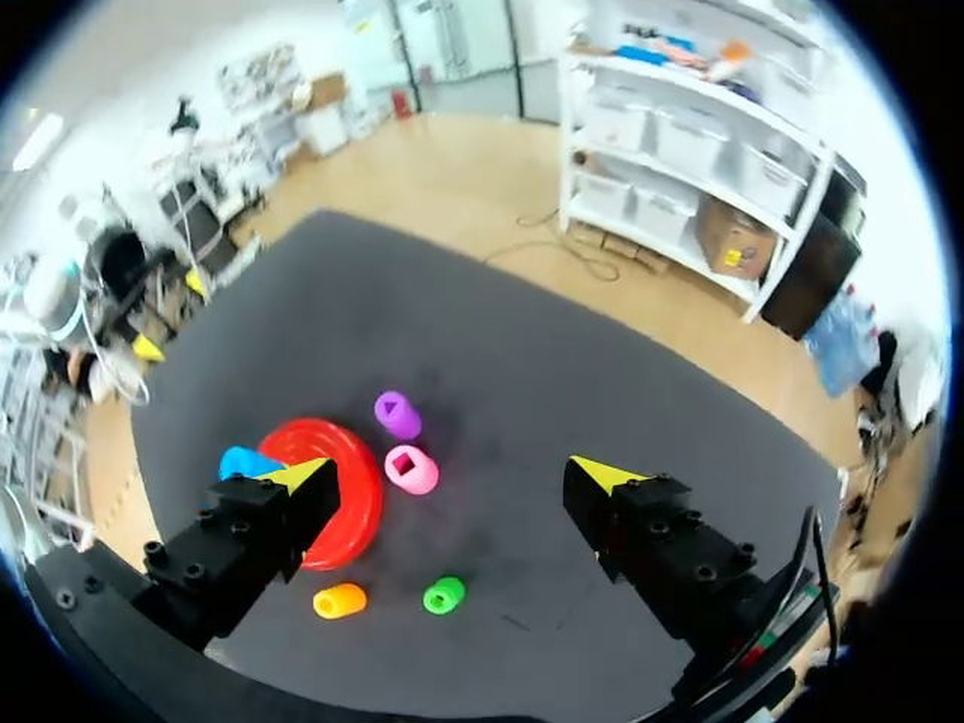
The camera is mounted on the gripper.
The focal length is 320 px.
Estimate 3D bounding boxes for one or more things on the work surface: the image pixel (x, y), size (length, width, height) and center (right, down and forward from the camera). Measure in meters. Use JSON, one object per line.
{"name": "green cylinder", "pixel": [445, 595], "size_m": [0.030, 0.027, 0.055], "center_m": [-0.026, 0.199, 0.219]}
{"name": "pink cylinder", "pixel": [408, 469], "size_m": [0.039, 0.037, 0.054], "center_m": [-0.061, 0.104, 0.279]}

